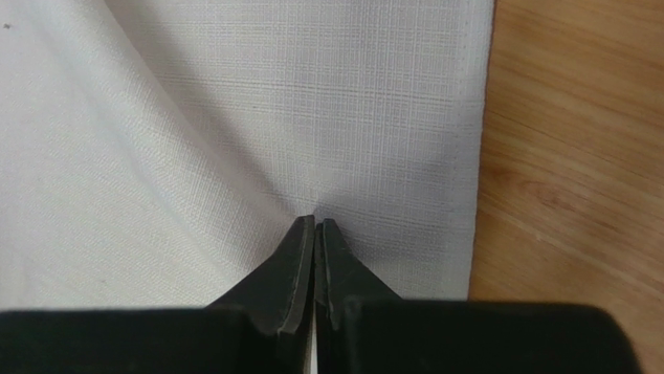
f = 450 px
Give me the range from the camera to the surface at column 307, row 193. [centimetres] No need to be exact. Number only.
15
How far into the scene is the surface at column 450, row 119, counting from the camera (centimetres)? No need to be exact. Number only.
13
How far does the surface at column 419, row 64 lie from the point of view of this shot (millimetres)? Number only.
129
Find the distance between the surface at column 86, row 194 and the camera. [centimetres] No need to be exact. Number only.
18
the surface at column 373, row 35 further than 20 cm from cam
no
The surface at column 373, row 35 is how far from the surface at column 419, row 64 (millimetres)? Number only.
16
